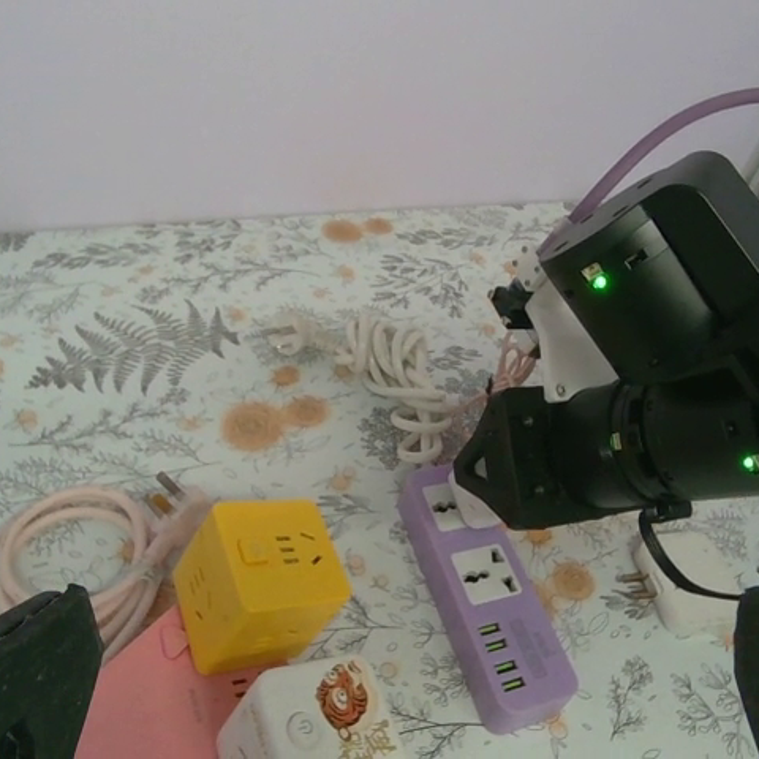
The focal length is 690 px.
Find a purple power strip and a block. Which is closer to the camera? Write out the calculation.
Purple power strip: at (521, 675), depth ≈ 36.4 cm
Block: at (260, 576), depth ≈ 30.9 cm
Depths: 30.9 < 36.4
Closer to the camera: block
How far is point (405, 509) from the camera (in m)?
0.447
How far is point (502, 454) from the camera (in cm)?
32.3
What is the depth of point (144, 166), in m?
0.602
